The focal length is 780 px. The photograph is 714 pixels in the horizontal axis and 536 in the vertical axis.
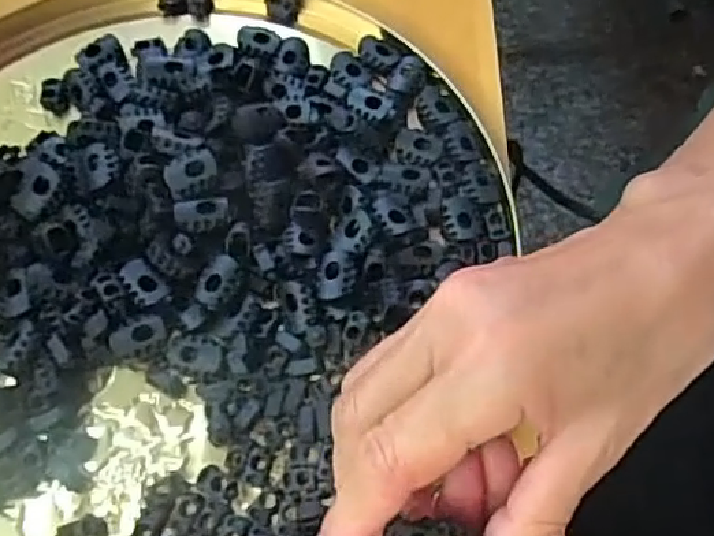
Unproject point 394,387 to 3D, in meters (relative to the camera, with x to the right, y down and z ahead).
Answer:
(0.011, 0.034, 0.222)

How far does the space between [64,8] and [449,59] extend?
189 millimetres

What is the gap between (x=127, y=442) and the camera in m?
0.325

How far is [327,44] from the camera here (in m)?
0.395

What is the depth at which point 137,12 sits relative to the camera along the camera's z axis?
404 mm

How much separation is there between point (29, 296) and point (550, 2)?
87.3cm

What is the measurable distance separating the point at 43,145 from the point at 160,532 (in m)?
0.180

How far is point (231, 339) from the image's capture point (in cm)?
32.7

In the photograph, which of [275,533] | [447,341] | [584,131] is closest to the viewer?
[447,341]

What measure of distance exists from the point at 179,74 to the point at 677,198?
0.755 ft

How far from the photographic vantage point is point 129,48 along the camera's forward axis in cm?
38.8

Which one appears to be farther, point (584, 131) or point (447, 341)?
point (584, 131)

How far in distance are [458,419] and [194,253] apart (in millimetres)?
165

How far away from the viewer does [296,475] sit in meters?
0.309

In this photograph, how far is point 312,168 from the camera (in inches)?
13.52

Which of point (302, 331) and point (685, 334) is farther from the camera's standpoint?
point (302, 331)

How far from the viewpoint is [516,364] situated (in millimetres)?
200

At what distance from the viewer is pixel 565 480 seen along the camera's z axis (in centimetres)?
22.0

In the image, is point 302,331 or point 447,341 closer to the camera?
point 447,341

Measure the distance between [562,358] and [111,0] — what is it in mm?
306

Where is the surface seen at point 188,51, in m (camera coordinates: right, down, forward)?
(-0.078, -0.102, 0.380)

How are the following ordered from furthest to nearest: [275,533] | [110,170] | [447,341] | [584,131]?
[584,131], [110,170], [275,533], [447,341]

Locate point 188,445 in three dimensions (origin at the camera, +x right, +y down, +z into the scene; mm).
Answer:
(-67, 71, 324)
